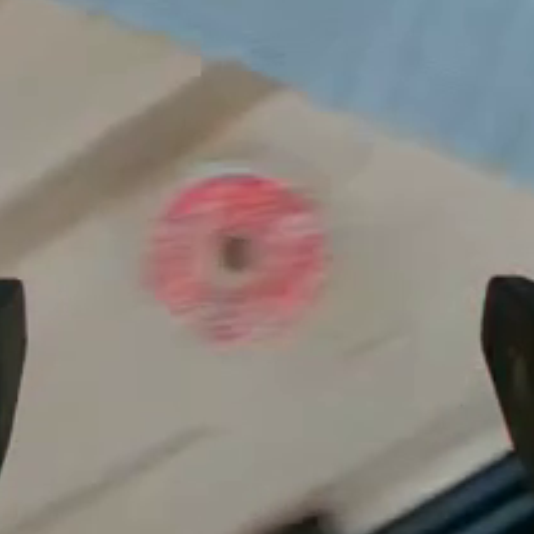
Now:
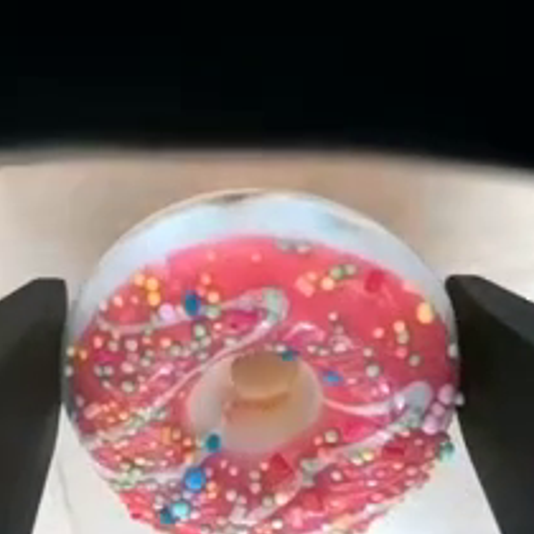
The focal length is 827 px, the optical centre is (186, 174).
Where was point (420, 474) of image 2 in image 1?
[321, 258]
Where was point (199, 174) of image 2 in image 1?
[164, 172]
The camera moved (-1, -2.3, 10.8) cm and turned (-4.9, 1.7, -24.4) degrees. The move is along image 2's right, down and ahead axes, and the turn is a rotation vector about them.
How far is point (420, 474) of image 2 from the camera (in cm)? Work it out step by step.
Match in image 1: (321, 258)
Lens distortion: small
With the camera's turn undone = (321, 258) rotated by (4.9, -1.7, 24.4) degrees = (264, 231)
Parallax in y = 231 - 474 = -243 px
Pixels from centre = 231 - 174 = 57 px
Depth = (focal length * move down - pixels from centre * move ahead) / parallax = (827 * (-2.3) - 57 * 10.8) / (-243) = (-1902.1 - 615.6) / (-243) = -2517.7 / (-243) = 10.4 cm
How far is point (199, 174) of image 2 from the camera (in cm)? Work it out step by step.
Match in image 1: (164, 172)
Lens distortion: small
With the camera's turn undone = (164, 172) rotated by (4.9, -1.7, 24.4) degrees = (158, 89)
Parallax in y = 89 - 174 = -85 px
Pixels from centre = 89 - 174 = -85 px
Depth = (focal length * move down - pixels from centre * move ahead) / parallax = (827 * (-2.3) - (-85) * 10.8) / (-85) = (-1902.1 - (-918)) / (-85) = -984.1 / (-85) = 11.6 cm
